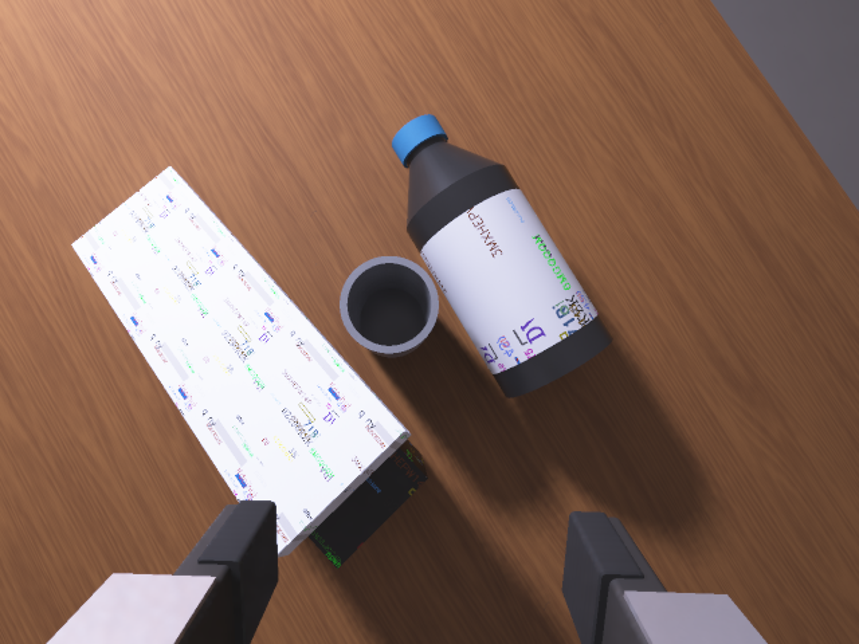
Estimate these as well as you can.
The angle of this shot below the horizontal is 82 deg.
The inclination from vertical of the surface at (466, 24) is 90 deg.
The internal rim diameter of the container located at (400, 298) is 4.0 centimetres.
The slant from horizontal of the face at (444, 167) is 34 deg.
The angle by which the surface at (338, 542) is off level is 0 deg.
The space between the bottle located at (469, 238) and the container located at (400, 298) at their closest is 0.7 centimetres.
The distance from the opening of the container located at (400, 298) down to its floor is 6.0 centimetres.
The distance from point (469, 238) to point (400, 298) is 7.1 centimetres.
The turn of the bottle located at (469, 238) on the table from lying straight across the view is 59 deg.
